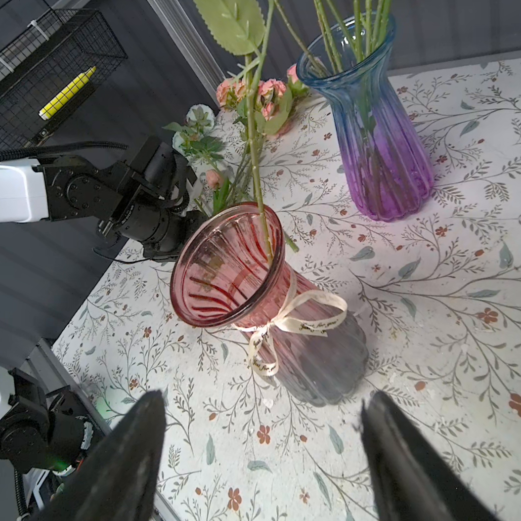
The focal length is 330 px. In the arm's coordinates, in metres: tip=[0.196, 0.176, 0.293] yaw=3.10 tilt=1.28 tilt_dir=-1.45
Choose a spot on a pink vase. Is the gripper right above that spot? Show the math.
Pink vase: pixel (233, 285)
Spot straight below the gripper: (425, 510)
Gap right in the image ≈ -0.092 m
Gap up in the image ≈ 0.137 m
Image right, in the arm's axes = (cos(yaw), sin(yaw)) = (cos(3.10), sin(3.10)) = (-0.999, 0.042)
Image up, in the arm's axes = (-sin(yaw), cos(yaw)) = (-0.042, -0.999)
Move = gap right × image right + gap up × image up = -0.092 × (-0.999, 0.042) + 0.137 × (-0.042, -0.999) = (0.086, -0.141) m
Target = tip + move = (0.196, 0.176) + (0.086, -0.141) = (0.282, 0.035) m
Length of the move = √(0.086² + (-0.141)²) = 0.165 m
Lined up (within 0.02 m)? 0.165 ≥ 0.02, so no
